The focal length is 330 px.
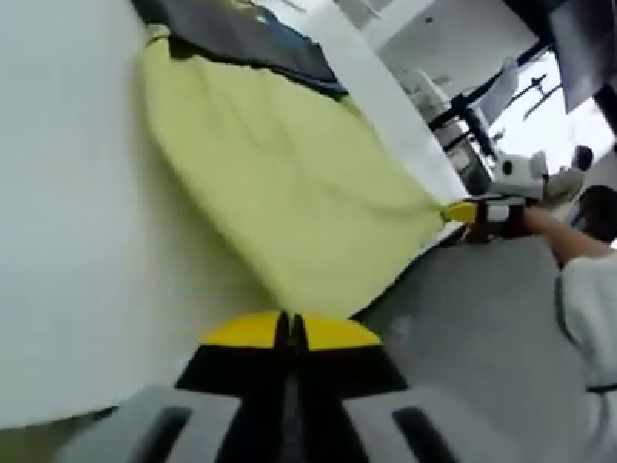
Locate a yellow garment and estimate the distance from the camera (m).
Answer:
(288, 169), 0.258 m

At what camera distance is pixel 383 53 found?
4.807 m

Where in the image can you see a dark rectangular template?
(228, 16)

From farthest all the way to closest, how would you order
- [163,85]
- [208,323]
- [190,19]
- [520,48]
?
1. [520,48]
2. [190,19]
3. [163,85]
4. [208,323]

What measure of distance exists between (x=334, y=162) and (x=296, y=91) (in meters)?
0.103

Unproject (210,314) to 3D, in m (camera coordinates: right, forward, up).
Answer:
(-0.052, 0.168, -0.047)

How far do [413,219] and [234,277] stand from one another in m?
0.261

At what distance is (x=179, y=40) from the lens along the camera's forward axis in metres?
0.232

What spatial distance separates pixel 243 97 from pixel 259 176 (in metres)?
0.088

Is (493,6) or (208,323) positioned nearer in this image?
(208,323)

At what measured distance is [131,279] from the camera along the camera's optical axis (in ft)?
0.468

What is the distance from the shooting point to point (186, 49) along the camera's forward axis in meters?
0.238

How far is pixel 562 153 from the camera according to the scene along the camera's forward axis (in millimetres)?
3301

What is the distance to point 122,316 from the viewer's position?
13.1cm

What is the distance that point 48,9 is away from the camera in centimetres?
14.4

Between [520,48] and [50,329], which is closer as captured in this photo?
[50,329]

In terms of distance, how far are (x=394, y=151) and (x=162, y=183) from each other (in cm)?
43.8

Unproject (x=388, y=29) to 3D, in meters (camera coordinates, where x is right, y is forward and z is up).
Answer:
(1.251, 4.023, 2.919)

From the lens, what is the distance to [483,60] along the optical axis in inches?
157.53
